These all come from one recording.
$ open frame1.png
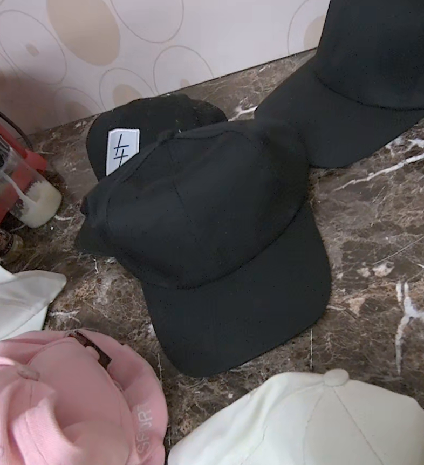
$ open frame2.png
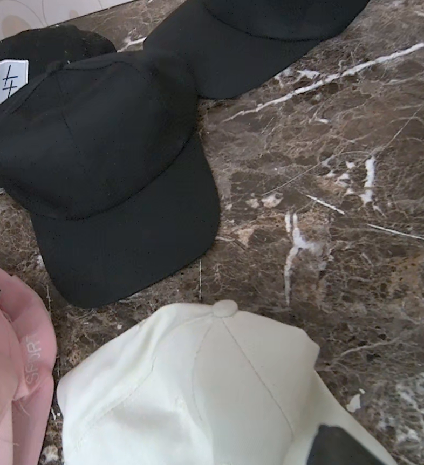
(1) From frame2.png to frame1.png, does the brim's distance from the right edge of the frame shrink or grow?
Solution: shrink
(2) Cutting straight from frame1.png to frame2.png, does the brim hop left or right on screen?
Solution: left
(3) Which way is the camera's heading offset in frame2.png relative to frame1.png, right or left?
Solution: right
